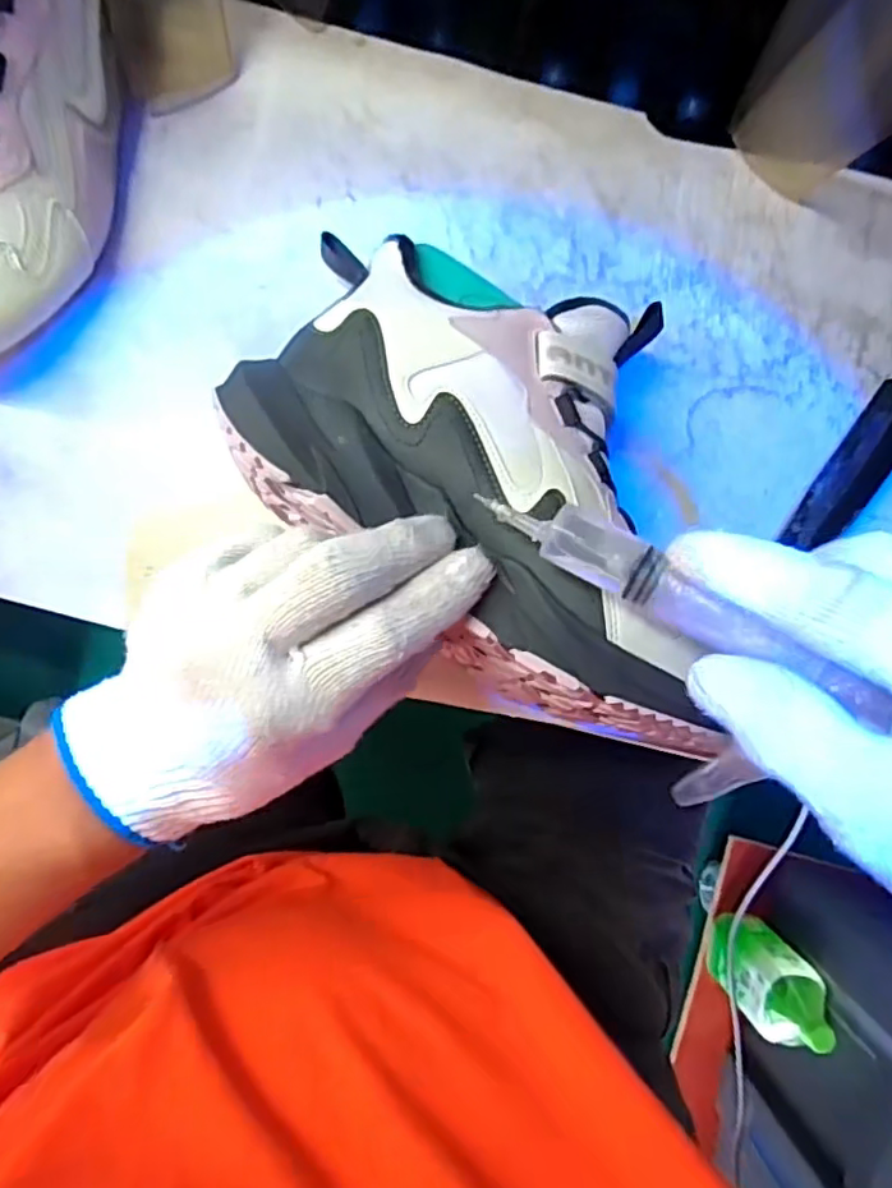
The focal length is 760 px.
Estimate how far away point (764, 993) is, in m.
0.864
